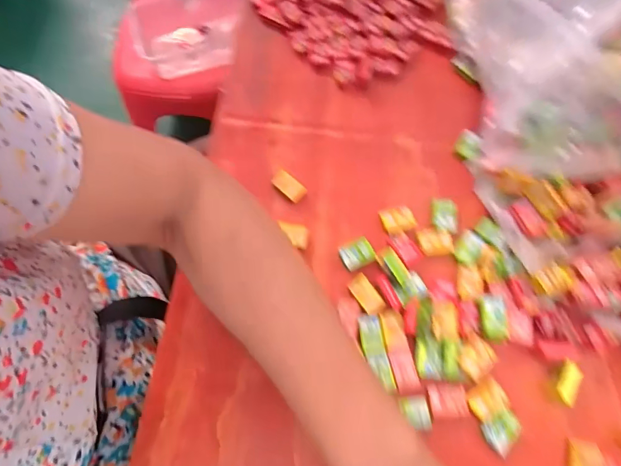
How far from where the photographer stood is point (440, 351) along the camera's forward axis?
0.968 feet

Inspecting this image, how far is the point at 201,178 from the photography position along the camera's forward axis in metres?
0.23

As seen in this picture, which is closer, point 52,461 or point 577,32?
point 52,461

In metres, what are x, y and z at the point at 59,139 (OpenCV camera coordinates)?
(-0.112, -0.042, 0.165)

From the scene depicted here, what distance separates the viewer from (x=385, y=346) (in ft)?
0.98

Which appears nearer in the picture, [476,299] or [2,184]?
[2,184]

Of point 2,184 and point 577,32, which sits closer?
point 2,184

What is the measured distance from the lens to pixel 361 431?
230 millimetres

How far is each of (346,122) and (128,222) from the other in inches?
8.75

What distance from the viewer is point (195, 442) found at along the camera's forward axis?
0.920 feet

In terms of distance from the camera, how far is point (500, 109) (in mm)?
326

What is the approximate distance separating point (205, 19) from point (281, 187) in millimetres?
622

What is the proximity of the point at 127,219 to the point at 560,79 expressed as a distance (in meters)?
0.32

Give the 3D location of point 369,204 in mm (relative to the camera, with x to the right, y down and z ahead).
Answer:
(50, -25, 341)

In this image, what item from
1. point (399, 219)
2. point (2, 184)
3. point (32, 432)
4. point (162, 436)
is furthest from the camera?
point (399, 219)

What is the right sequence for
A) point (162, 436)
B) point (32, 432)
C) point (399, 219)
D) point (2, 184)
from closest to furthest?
point (2, 184)
point (32, 432)
point (162, 436)
point (399, 219)

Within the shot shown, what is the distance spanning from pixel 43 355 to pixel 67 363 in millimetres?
25

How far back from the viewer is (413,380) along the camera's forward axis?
29.2 cm

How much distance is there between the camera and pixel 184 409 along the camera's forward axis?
0.29m

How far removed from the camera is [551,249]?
314mm

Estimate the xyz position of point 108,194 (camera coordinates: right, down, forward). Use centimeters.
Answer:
(-11.3, -2.2, 20.9)

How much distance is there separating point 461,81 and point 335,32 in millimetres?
133

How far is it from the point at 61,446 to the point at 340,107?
0.33 m
